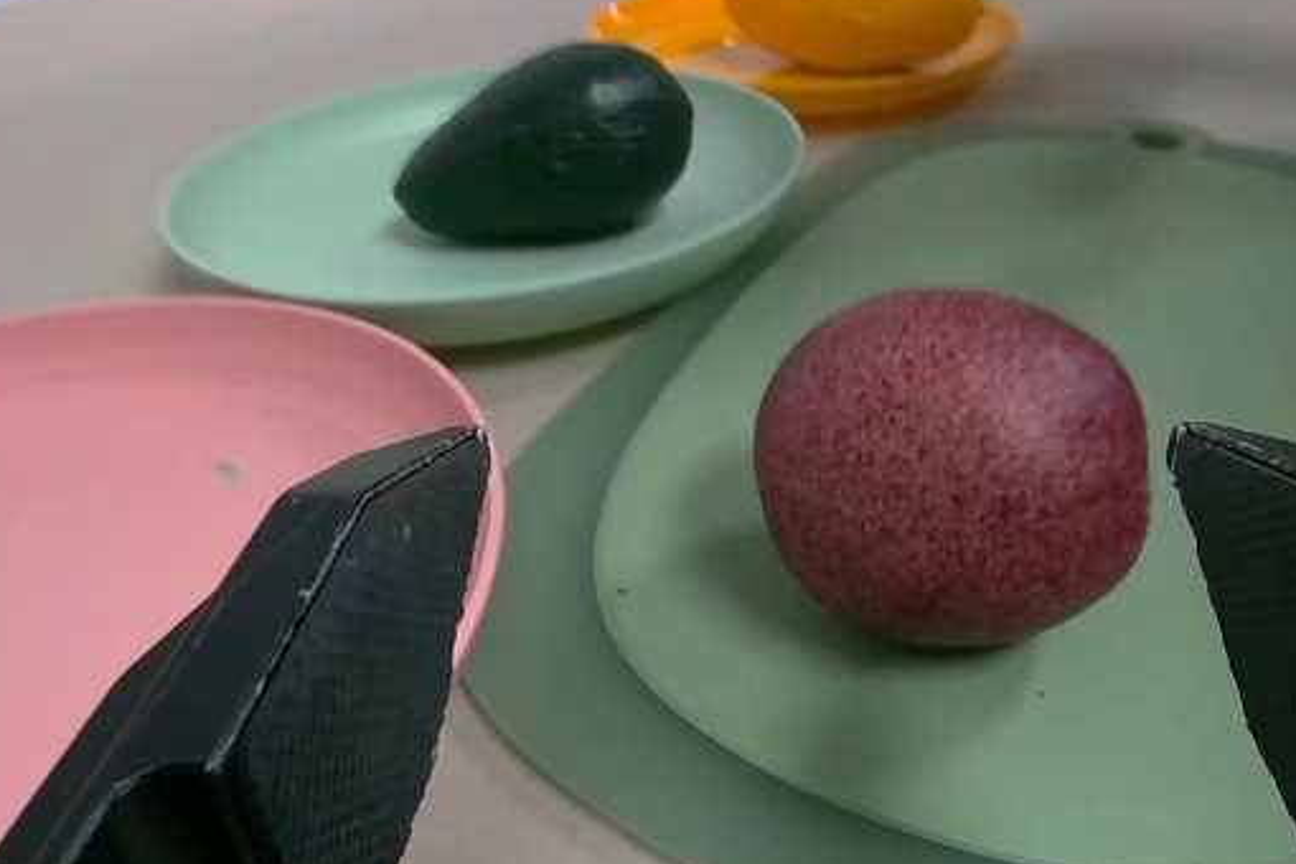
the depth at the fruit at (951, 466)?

14.2 cm.

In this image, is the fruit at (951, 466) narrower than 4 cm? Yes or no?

No.

